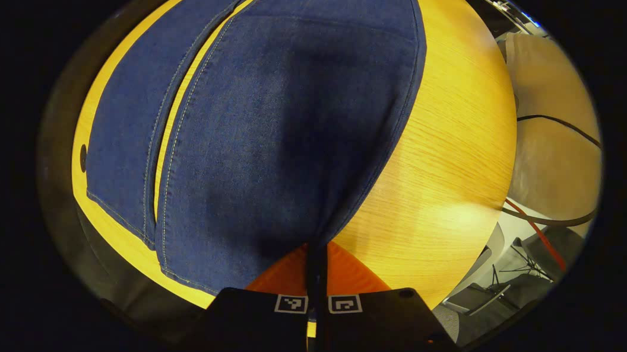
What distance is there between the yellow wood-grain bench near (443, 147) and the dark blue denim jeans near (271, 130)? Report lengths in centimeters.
14.1 cm.
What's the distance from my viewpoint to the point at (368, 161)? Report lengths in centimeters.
13.1 cm.
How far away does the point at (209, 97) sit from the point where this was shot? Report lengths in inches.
5.2 in.
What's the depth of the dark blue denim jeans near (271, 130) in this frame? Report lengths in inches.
5.2 in.
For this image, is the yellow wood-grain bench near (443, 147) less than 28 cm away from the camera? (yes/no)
Yes.
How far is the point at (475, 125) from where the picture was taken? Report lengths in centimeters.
12.7 cm.
